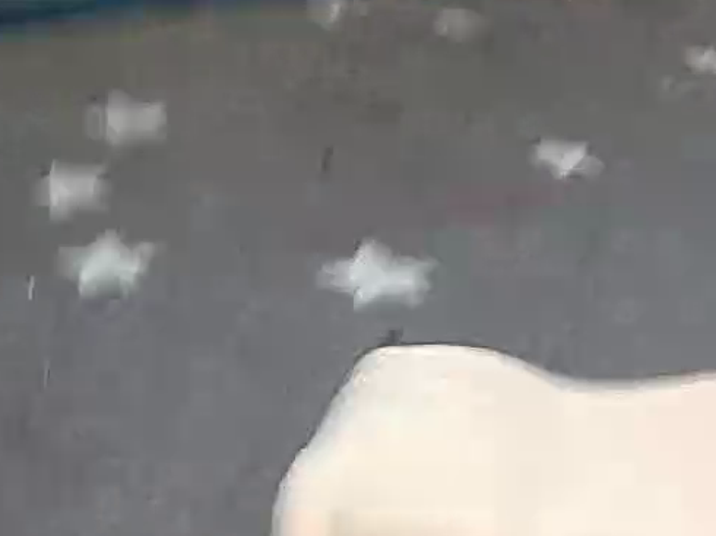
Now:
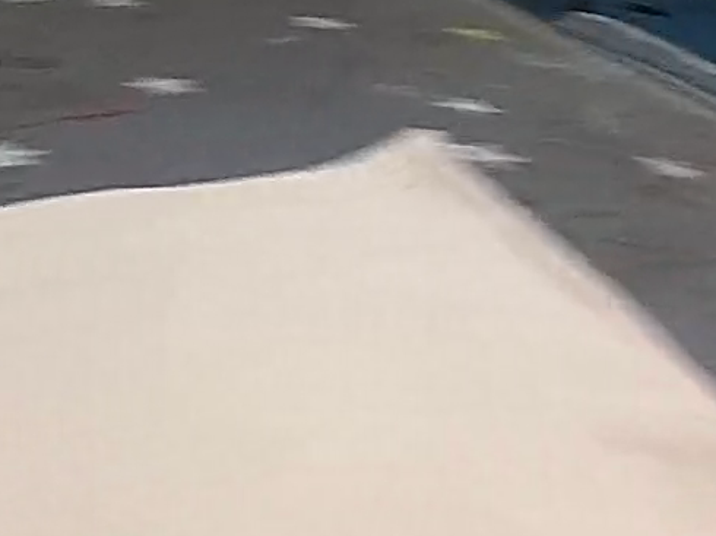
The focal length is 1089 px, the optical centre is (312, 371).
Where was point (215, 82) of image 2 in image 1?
[630, 146]
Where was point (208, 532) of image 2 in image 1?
out of view
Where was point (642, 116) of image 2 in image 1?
out of view
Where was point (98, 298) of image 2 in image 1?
out of view
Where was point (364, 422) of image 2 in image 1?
out of view
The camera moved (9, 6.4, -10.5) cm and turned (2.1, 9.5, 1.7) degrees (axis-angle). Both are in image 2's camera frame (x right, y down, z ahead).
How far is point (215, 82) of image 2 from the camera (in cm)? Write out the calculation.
In image 1: (630, 146)
Lens distortion: too large to triangulate
Depth by eye ≈ 47.4 cm
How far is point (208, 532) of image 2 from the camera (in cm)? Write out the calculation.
In image 1: out of view, so can't triangulate
Depth by eye ≈ 23.9 cm
